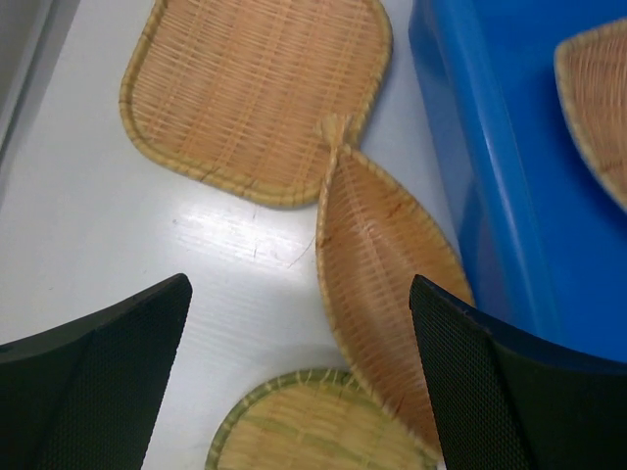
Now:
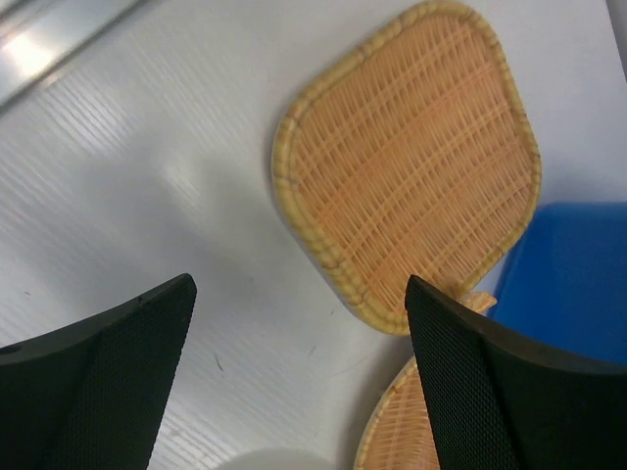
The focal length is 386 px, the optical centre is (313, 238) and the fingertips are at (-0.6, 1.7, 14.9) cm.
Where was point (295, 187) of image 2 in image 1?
[150, 141]
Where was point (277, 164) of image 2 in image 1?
[129, 134]
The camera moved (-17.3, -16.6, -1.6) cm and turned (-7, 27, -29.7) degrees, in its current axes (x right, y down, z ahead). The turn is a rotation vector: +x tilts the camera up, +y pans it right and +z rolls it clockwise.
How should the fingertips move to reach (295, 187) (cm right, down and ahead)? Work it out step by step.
Match in image 1: (150, 141)
Lens distortion: small
Corrected for the turn = (150, 141) rotated by (7, -27, 29.7) degrees = (-21, -116)
Shift in x = -21 - 295 = -316 px
Pixels from centre = -21 - 313 = -334 px
Depth = (focal length * move right - pixels from centre * move ahead) / shift = (386 * (-17.3) - (-334) * (-1.6)) / (-316) = (-6677.8 - 534.4) / (-316) = -7212.2 / (-316) = 22.8 cm
Right of the camera = (x - centre x) * depth / focal length = (295 - 313) * 22.8 / 386 = -1.1 cm
Down from the camera = (y - centre y) * depth / focal length = (187 - 238) * 22.8 / 386 = -3.0 cm
Offset = (right, down, depth) - fingertips = (-1.1, -3.0, 22.8) - (-0.6, 1.7, 14.9) = (-0.5, -4.7, 7.9) cm
Would the fingertips close on that exact spot? no
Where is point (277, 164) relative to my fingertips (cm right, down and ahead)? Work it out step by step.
Match in image 1: (129, 134)
Lens distortion: small
Corrected for the turn = (129, 134) rotated by (7, -27, 29.7) degrees = (-52, -153)
Shift in x = -52 - 277 = -329 px
Pixels from centre = -52 - 313 = -365 px
Depth = (focal length * move right - pixels from centre * move ahead) / shift = (386 * (-17.3) - (-365) * (-1.6)) / (-329) = (-6677.8 - 584) / (-329) = -7261.8 / (-329) = 22.1 cm
Right of the camera = (x - centre x) * depth / focal length = (277 - 313) * 22.1 / 386 = -2.1 cm
Down from the camera = (y - centre y) * depth / focal length = (164 - 238) * 22.1 / 386 = -4.2 cm
Offset = (right, down, depth) - fingertips = (-2.1, -4.2, 22.1) - (-0.6, 1.7, 14.9) = (-1.5, -5.9, 7.2) cm
Would the fingertips close on that exact spot? no
